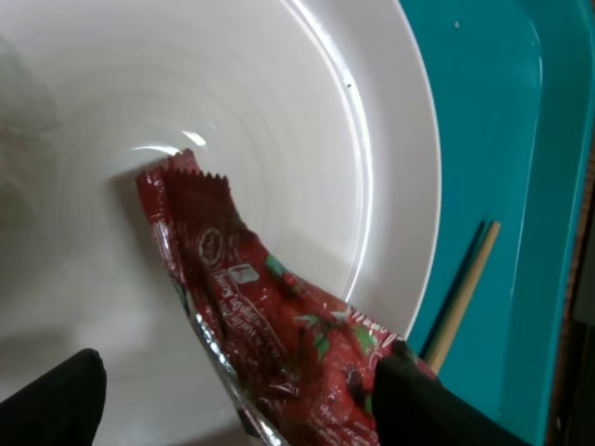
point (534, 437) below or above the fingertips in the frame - below
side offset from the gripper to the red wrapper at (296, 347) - right by 1.4 centimeters
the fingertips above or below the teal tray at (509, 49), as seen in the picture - below
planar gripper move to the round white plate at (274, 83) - right by 1.1 centimeters / up by 5.7 centimeters
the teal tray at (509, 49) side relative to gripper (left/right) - right
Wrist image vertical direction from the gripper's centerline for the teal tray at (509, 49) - up
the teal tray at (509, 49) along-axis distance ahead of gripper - 11.9 centimeters
